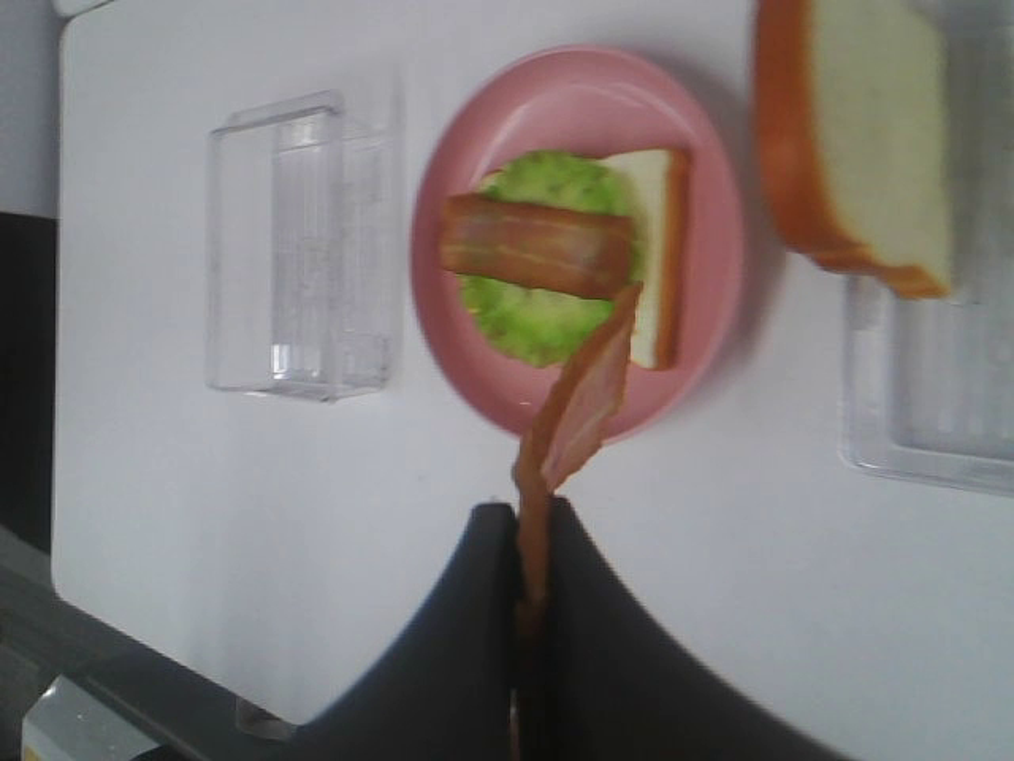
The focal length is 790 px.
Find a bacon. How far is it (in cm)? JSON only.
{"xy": [526, 244], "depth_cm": 41.2}
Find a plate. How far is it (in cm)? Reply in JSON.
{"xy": [582, 99], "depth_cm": 42.7}
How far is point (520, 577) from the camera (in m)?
0.10
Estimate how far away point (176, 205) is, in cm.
67.5
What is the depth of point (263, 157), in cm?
59.8
